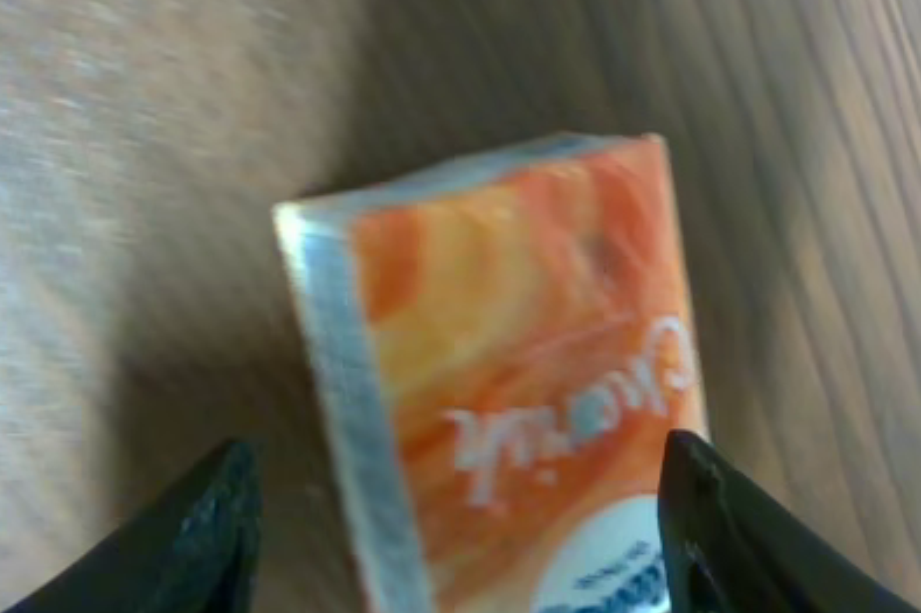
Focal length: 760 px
The pinched orange packet lies ahead of the gripper tips, along the gripper axis, by 0.010 meters.
With respect to the gripper tips, the lateral displacement of the pinched orange packet is 0.005 meters right.
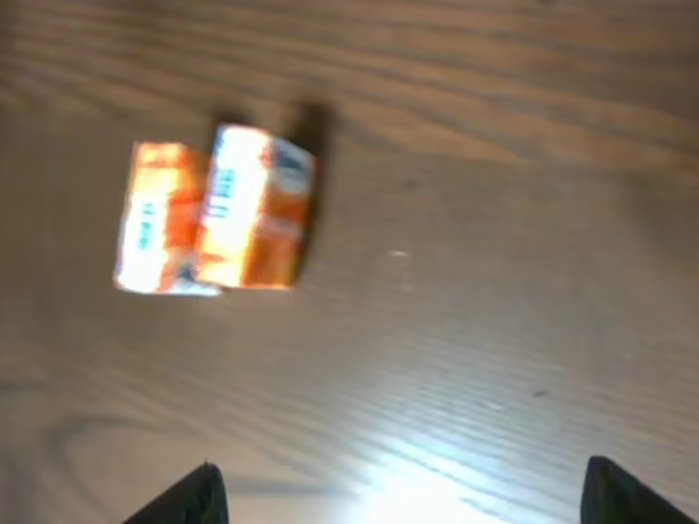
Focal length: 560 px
The pinched orange packet at 161,221 lies ahead of the gripper tips, along the gripper axis, by 0.189 meters.
With respect to the gripper tips, the lateral displacement of the small orange box at 264,170 is 0.060 meters left.
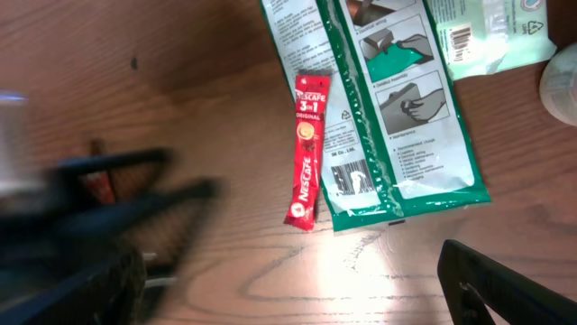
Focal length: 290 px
The barcode at 353,180 lies ahead of the gripper tips, along the gripper axis, by 0.174 meters.
With respect to the gripper tips, the lateral displacement of the barcode at 353,180 is 0.063 meters right.
